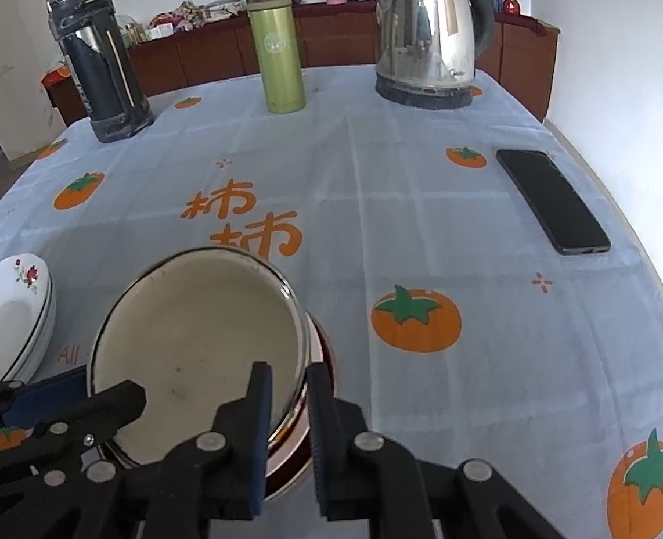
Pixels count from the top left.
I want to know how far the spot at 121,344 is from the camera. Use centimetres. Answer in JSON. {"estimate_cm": 14.9}
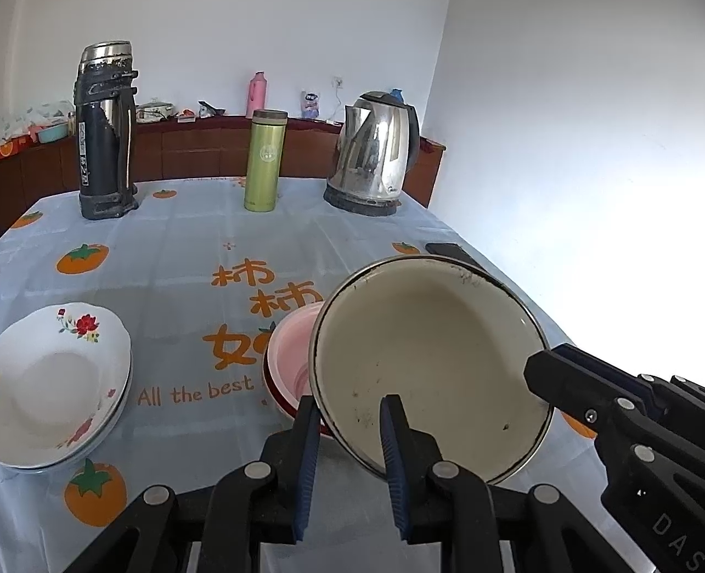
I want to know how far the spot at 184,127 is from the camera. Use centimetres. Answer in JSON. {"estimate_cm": 180.0}
